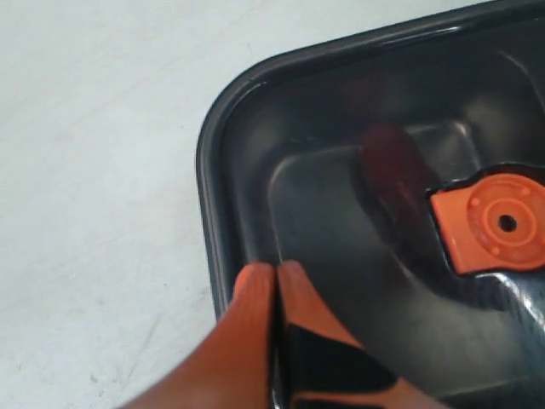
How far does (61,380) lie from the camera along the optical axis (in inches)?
7.31

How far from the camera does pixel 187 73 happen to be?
222 millimetres

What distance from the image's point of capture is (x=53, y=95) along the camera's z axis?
0.225m

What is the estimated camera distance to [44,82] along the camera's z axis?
228mm

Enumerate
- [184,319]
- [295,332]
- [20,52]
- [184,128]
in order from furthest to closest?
[20,52] → [184,128] → [184,319] → [295,332]

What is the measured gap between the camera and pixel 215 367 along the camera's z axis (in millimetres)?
69

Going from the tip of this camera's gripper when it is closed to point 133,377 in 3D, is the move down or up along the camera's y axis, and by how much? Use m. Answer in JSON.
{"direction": "down", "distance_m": 0.051}

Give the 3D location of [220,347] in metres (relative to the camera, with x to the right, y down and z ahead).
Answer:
(-0.009, 0.029, 0.076)

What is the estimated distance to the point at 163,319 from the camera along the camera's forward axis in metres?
0.189

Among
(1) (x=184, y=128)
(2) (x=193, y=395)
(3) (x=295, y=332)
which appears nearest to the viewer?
(2) (x=193, y=395)

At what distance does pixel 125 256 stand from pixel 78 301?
28mm

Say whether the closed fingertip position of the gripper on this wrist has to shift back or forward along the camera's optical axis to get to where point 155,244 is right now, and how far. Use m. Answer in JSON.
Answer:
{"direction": "forward", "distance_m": 0.079}

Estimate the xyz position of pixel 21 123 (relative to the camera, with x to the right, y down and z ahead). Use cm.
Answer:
(-13.1, -3.3, 22.2)

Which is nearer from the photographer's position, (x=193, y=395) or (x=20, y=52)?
(x=193, y=395)

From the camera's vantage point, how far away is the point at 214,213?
0.470ft

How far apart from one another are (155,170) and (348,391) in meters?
0.166

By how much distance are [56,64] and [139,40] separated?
4.7cm

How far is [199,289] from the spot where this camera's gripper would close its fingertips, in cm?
8.1

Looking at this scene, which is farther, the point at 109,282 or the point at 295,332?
the point at 109,282

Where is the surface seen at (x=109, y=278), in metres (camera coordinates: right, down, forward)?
(-0.075, 0.043, 0.196)

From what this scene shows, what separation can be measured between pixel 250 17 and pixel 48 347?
0.622 ft

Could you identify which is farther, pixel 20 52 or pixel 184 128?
pixel 20 52

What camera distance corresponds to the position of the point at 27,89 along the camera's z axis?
0.228 m

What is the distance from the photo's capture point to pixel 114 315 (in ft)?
0.627

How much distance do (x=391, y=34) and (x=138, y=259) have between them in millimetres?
145

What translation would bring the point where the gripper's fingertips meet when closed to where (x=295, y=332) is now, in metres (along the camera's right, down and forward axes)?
(0.003, -0.003, -0.038)

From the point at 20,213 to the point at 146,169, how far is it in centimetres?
6.5
